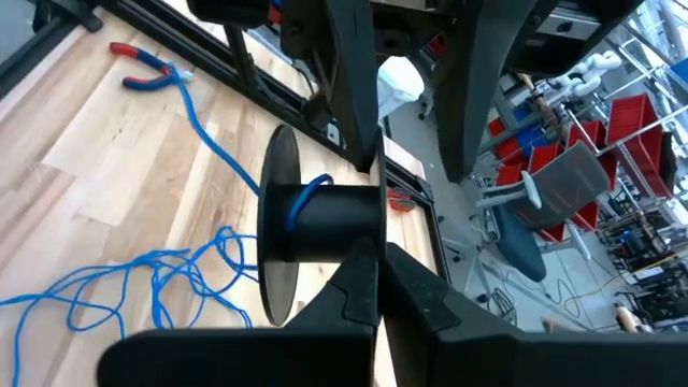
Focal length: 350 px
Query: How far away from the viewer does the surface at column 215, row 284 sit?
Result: 39.2 centimeters
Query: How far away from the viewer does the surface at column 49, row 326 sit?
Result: 27.9 centimeters
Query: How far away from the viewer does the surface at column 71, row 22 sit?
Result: 43.1 centimeters
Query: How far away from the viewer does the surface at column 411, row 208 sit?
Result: 78.5 centimeters
